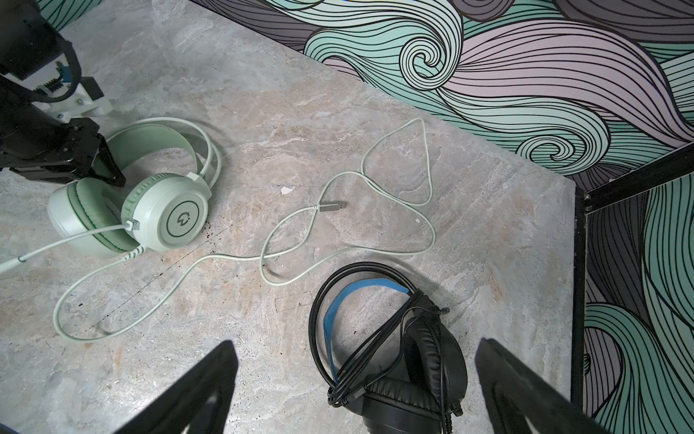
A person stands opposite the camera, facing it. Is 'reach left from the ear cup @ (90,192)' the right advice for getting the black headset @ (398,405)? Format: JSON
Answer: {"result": "yes"}
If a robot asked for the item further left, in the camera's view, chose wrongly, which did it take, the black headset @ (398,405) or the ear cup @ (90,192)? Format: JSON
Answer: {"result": "the black headset"}
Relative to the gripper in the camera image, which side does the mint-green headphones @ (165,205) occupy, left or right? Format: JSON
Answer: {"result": "left"}
